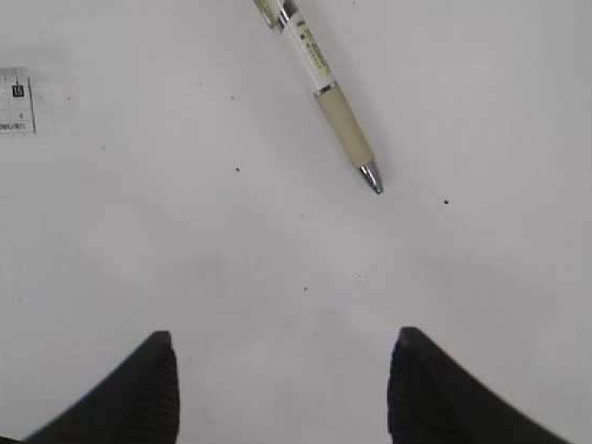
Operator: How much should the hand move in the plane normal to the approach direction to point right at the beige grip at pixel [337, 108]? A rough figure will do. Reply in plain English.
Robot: The sideways and vertical offset from the gripper's axis to the beige grip at pixel [337, 108] is 3 centimetres to the right and 3 centimetres up.
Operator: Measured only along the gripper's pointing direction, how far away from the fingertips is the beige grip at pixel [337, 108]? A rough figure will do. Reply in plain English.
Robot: The axial distance from the jaws to the beige grip at pixel [337, 108] is 13 centimetres.
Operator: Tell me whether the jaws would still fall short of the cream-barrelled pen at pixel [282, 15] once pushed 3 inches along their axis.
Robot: yes
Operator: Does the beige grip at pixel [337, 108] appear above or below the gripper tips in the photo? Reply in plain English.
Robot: The beige grip at pixel [337, 108] appears above the gripper tips in the photo.
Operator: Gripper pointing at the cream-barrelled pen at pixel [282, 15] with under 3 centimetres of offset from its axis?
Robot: no
